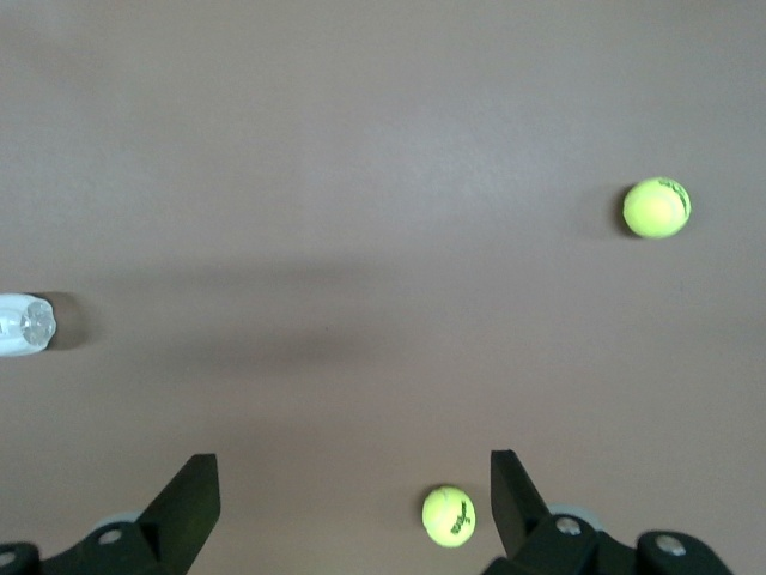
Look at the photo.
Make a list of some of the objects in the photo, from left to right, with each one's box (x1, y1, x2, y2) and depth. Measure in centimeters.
clear plastic bottle: [0, 293, 56, 357]; 53.2 cm
yellow tennis ball: [422, 486, 475, 547]; 58.0 cm
yellow tennis ball: [624, 177, 692, 238]; 51.0 cm

